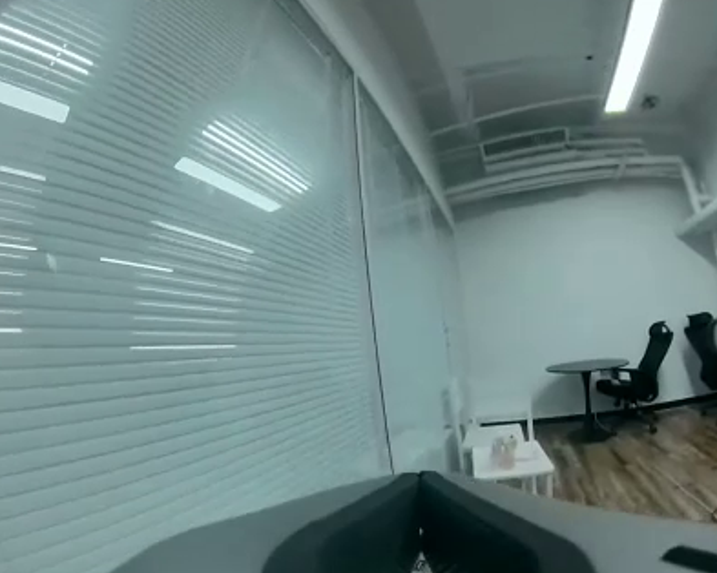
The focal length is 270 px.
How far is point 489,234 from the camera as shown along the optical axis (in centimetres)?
295.2

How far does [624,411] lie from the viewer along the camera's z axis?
5.686 ft

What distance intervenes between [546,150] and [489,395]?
249.9 centimetres

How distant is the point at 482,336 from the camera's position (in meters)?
2.712

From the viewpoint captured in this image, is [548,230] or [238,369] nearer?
[238,369]

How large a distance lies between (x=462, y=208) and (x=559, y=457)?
285.4cm

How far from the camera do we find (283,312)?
1.997ft

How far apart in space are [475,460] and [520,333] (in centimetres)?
187.4

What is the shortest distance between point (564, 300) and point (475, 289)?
0.987 metres

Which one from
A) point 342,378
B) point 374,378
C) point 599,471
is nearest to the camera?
point 342,378

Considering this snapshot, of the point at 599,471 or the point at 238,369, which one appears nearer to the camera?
the point at 238,369

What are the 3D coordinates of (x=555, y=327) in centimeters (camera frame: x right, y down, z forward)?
(201.8, 35.6, 235.3)

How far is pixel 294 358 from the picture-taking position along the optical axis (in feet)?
1.968

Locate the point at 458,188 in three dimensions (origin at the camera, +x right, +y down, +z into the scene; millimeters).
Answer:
(1027, -1079, 2812)

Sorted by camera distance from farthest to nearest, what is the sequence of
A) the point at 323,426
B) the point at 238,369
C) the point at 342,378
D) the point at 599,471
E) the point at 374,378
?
1. the point at 599,471
2. the point at 374,378
3. the point at 342,378
4. the point at 323,426
5. the point at 238,369

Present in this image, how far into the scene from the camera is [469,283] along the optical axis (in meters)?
2.927

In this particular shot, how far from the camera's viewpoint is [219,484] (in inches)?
14.27

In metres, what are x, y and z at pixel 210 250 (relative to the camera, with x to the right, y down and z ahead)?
(-0.262, -0.069, 0.487)

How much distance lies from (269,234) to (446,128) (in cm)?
235.9

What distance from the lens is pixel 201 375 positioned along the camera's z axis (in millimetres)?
411

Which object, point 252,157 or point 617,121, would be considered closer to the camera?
point 252,157

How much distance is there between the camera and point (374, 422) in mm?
804

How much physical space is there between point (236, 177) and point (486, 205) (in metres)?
3.133
